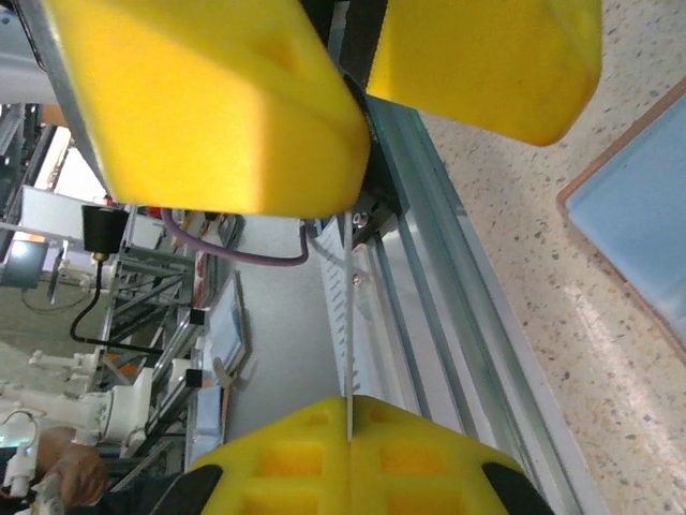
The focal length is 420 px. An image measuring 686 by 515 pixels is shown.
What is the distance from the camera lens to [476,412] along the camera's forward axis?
233mm

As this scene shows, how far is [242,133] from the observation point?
47 millimetres

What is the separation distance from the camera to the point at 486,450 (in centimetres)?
6.6

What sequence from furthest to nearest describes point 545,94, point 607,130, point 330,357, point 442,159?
1. point 330,357
2. point 442,159
3. point 607,130
4. point 545,94

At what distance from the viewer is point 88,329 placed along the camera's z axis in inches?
130.43

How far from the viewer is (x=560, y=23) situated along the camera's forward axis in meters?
0.07

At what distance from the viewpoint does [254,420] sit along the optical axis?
485mm

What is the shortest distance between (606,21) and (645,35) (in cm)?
2.6

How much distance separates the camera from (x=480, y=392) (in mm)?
233

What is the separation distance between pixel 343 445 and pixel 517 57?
75 millimetres

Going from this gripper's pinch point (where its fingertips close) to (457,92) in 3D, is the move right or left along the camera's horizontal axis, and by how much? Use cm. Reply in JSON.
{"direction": "right", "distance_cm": 2.3}

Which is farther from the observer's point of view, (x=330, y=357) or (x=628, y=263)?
(x=330, y=357)

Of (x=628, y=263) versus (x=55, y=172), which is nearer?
(x=628, y=263)

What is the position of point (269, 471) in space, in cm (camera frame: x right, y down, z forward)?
(-1.2, 3.5, 6.9)

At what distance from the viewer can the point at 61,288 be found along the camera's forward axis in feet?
10.59

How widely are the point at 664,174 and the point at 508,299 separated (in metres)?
0.09

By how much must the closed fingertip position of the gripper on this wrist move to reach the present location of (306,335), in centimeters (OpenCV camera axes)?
(-4.0, 3.9, 32.8)

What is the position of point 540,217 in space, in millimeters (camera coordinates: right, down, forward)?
(106, -24, 225)

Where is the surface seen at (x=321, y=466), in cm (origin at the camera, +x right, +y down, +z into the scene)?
(-0.4, 3.3, 6.8)

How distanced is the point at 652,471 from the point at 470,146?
20.3 cm

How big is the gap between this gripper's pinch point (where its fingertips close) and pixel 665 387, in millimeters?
143

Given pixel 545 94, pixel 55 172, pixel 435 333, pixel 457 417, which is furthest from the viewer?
pixel 55 172

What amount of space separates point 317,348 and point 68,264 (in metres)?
3.53

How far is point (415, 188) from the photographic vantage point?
0.32 meters

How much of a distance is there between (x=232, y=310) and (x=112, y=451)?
1.827 ft

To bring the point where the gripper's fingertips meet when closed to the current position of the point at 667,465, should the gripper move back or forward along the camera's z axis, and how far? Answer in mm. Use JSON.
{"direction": "forward", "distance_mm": 64}

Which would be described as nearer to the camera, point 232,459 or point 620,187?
point 232,459
